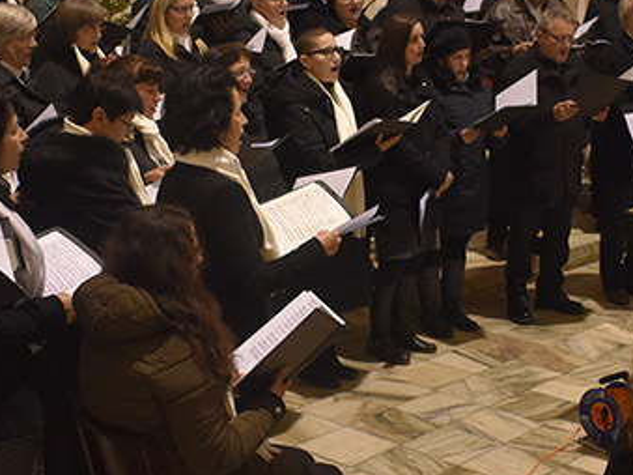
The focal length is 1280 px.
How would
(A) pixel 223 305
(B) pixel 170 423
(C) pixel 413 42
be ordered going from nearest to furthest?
1. (B) pixel 170 423
2. (A) pixel 223 305
3. (C) pixel 413 42

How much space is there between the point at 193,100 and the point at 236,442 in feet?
5.32

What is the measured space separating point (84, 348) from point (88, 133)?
4.04ft

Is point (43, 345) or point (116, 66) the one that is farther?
point (116, 66)

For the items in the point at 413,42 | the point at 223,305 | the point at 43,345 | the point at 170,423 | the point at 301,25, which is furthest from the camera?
the point at 301,25

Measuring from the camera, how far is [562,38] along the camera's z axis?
7.09 m

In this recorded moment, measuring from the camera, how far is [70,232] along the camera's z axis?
4218 mm

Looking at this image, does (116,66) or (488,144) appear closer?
(116,66)

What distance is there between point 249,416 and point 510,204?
4.21 meters

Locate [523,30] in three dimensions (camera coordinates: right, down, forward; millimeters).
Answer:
(1385, -1378, 8621)

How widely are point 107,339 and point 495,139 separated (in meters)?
4.48

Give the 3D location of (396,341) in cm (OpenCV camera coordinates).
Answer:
(43, 55, 678)

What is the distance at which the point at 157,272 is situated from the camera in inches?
127

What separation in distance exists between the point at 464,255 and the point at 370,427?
5.28 ft

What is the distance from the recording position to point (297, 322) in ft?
11.8

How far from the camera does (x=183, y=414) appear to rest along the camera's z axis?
3.19 meters

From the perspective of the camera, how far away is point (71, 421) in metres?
4.47

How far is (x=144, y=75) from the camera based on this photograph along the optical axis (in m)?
4.92

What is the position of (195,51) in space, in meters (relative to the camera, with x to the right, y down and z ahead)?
(-0.66, -1.01, 6.97)

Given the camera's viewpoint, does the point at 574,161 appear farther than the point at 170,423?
Yes

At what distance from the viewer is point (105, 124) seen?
173 inches

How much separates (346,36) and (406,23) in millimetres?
861

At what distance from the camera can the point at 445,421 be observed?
230 inches
